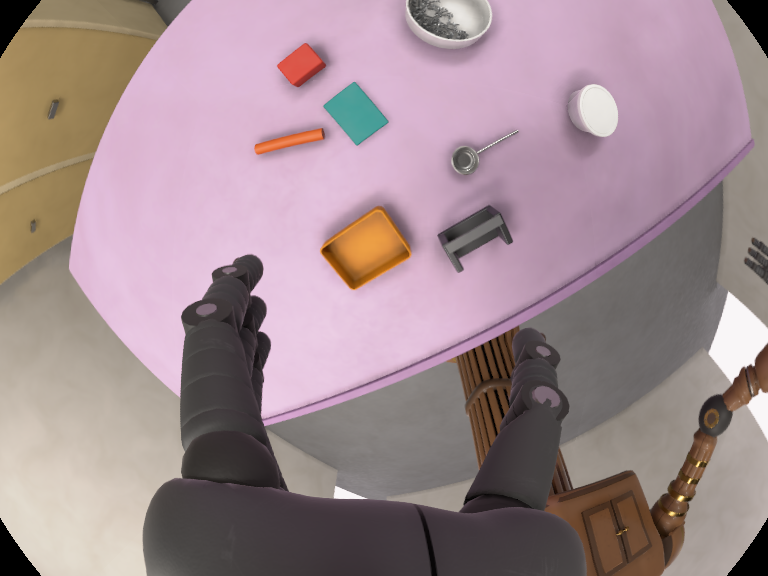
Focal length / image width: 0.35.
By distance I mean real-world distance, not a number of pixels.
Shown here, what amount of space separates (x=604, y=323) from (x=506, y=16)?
2109 mm

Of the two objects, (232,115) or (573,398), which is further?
(573,398)

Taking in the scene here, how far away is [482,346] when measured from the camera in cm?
97.2

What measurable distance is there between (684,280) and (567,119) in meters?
2.583

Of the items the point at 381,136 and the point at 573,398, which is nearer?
the point at 381,136

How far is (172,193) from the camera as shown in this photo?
0.423m

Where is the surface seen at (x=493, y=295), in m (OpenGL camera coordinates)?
(0.225, -0.015, -0.523)

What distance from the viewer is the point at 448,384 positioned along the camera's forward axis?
73.91 inches

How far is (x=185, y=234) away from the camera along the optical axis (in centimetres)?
47.1

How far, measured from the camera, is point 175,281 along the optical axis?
534 millimetres

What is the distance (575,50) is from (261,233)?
694 millimetres

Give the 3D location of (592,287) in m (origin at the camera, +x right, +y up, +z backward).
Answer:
(1.382, 0.003, -1.417)

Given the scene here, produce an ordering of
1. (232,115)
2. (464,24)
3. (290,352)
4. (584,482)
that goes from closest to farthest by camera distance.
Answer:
(464,24) → (232,115) → (290,352) → (584,482)

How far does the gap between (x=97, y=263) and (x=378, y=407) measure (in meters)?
2.059

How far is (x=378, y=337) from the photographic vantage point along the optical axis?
1.927 feet

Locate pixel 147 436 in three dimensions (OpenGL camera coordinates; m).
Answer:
(-1.843, -1.157, -1.292)

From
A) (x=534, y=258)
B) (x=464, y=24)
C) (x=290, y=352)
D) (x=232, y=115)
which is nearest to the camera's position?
(x=464, y=24)

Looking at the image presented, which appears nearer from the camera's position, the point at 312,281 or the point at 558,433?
the point at 558,433

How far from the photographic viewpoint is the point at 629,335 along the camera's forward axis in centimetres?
163.2

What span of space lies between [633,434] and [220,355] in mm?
4095

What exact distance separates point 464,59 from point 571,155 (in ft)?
0.830

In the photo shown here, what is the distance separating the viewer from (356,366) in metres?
0.638

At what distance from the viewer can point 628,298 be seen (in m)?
1.447
